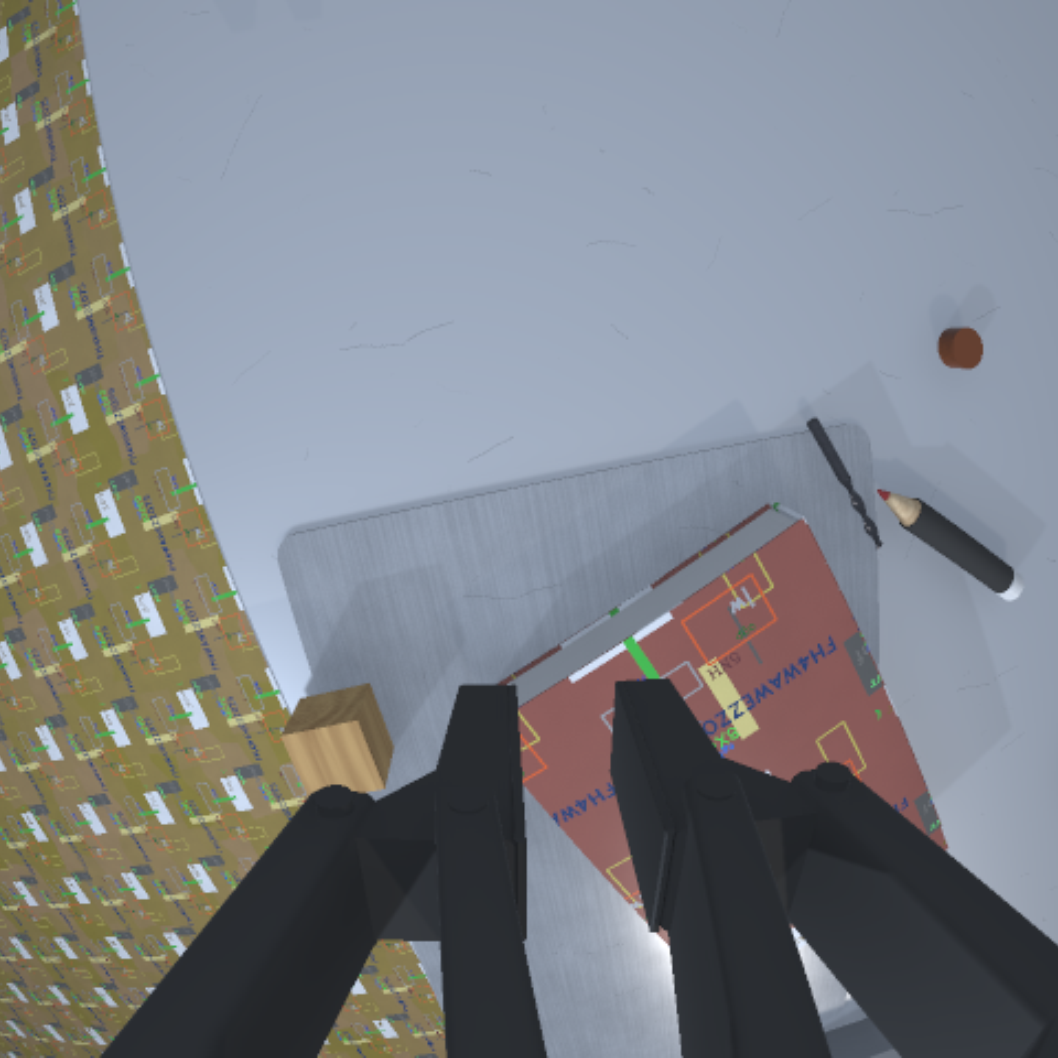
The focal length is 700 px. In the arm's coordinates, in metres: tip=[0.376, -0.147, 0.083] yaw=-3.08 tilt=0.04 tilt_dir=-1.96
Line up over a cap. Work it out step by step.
Cap: at (959, 347)
Going straight down, the gripper lands at: (518, 518)
Error right in the picture ≈ 0.182 m
Error up in the picture ≈ 0.071 m
Picture right, in the arm's axes = (cos(yaw), sin(yaw)) = (cos(-3.08), sin(-3.08)) = (-0.998, -0.062)
Picture up, in the arm's axes = (-sin(yaw), cos(yaw)) = (0.062, -0.998)
Move = error right × picture right + error up × picture up = 0.182 × (-0.998, -0.062) + 0.071 × (0.062, -0.998) = (-0.177, -0.082) m
Target = tip + move = (0.376, -0.147) + (-0.177, -0.082) = (0.199, -0.229) m
Length of the move = √((-0.177)² + (-0.082)²) = 0.195 m
Lined up before the move (within 0.02 m)? 0.195 ≥ 0.02, so no
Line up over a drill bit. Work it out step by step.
Drill bit: at (843, 477)
Going straight down, the gripper lands at: (518, 518)
Error right in the picture ≈ 0.128 m
Error up in the picture ≈ 0.015 m
Picture right, in the arm's axes = (cos(yaw), sin(yaw)) = (cos(-3.08), sin(-3.08)) = (-0.998, -0.062)
Picture up, in the arm's axes = (-sin(yaw), cos(yaw)) = (0.062, -0.998)
Move = error right × picture right + error up × picture up = 0.128 × (-0.998, -0.062) + 0.015 × (0.062, -0.998) = (-0.127, -0.023) m
Target = tip + move = (0.376, -0.147) + (-0.127, -0.023) = (0.249, -0.170) m
Length of the move = √((-0.127)² + (-0.023)²) = 0.129 m
Lined up before the move (within 0.02 m)? 0.129 ≥ 0.02, so no
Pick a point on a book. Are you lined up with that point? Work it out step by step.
Book: at (737, 671)
Going straight down, the gripper lands at: (518, 518)
Error right in the picture ≈ 0.079 m
Error up in the picture ≈ -0.052 m
Picture right, in the arm's axes = (cos(yaw), sin(yaw)) = (cos(-3.08), sin(-3.08)) = (-0.998, -0.062)
Picture up, in the arm's axes = (-sin(yaw), cos(yaw)) = (0.062, -0.998)
Move = error right × picture right + error up × picture up = 0.079 × (-0.998, -0.062) + (-0.052) × (0.062, -0.998) = (-0.082, 0.047) m
Target = tip + move = (0.376, -0.147) + (-0.082, 0.047) = (0.294, -0.100) m
Length of the move = √((-0.082)² + 0.047²) = 0.095 m
Lined up (within 0.02 m)? 0.095 ≥ 0.02, so no
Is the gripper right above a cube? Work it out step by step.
Cube: at (340, 741)
Going straight down, the gripper lands at: (518, 518)
Error right in the picture ≈ -0.067 m
Error up in the picture ≈ -0.076 m
Picture right, in the arm's axes = (cos(yaw), sin(yaw)) = (cos(-3.08), sin(-3.08)) = (-0.998, -0.062)
Picture up, in the arm's axes = (-sin(yaw), cos(yaw)) = (0.062, -0.998)
Move = error right × picture right + error up × picture up = -0.067 × (-0.998, -0.062) + (-0.076) × (0.062, -0.998) = (0.062, 0.080) m
Target = tip + move = (0.376, -0.147) + (0.062, 0.080) = (0.438, -0.067) m
Length of the move = √(0.062² + 0.080²) = 0.101 m
Lined up (within 0.02 m)? 0.101 ≥ 0.02, so no
